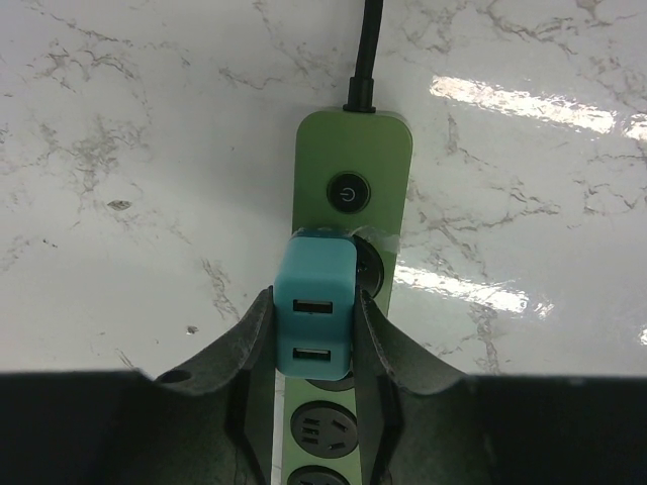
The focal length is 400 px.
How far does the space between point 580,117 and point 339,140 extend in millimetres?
102

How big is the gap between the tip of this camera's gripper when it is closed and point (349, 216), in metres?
0.036

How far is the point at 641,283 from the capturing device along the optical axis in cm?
18.1

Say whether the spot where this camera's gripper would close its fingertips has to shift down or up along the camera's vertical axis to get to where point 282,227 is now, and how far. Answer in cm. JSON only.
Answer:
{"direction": "up", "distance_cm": 2.9}

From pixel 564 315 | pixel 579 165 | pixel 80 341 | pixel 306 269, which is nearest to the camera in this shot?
pixel 306 269

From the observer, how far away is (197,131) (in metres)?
0.189

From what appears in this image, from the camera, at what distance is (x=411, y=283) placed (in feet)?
0.650

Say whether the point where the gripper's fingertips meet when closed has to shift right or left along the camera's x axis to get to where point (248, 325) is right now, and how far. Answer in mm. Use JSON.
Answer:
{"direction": "left", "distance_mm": 18}

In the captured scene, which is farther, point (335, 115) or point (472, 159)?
point (472, 159)

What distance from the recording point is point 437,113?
0.170m

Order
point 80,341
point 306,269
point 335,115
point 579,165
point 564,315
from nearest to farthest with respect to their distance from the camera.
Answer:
point 306,269, point 335,115, point 579,165, point 564,315, point 80,341

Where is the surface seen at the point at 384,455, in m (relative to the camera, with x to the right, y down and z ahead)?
(0.010, 0.033, 0.061)

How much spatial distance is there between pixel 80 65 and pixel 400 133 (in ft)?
0.513

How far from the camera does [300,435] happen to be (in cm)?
20.4

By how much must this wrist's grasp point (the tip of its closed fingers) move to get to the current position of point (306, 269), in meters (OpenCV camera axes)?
(-0.003, -0.012, -0.022)

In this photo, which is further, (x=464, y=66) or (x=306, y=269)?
(x=464, y=66)

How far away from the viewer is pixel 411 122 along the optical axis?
172mm

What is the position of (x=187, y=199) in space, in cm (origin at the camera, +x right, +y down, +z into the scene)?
(-6.8, -2.2, 20.2)

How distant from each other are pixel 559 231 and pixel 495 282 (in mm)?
36

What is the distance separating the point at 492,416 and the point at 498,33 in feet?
0.550

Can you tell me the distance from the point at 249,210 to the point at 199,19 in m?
0.088

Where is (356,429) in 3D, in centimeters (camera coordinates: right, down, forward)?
(1.7, 9.4, 19.7)

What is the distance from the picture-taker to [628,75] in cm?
15.4

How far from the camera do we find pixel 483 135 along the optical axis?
6.68 inches

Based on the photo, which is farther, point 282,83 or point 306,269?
point 282,83

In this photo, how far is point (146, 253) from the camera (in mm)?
216

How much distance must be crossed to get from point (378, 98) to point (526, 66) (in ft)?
0.197
